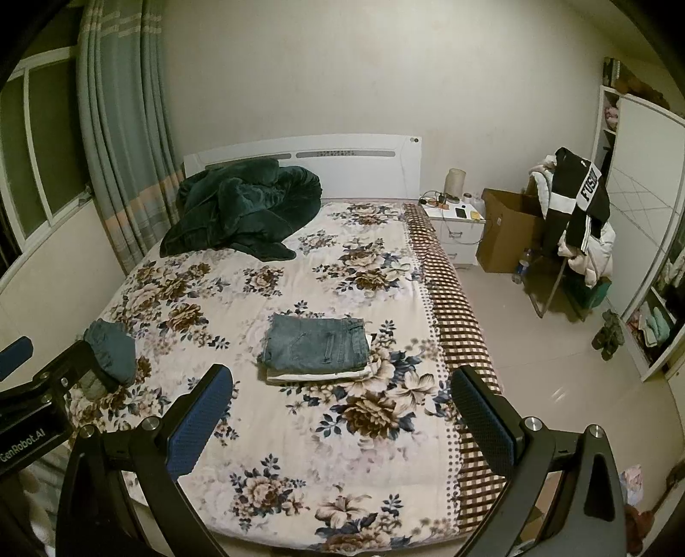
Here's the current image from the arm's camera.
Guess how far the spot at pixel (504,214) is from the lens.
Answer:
170 cm.
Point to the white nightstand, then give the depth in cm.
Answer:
(458,231), 186 cm
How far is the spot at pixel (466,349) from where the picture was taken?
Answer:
89 cm.
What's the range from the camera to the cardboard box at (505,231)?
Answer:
178 cm.
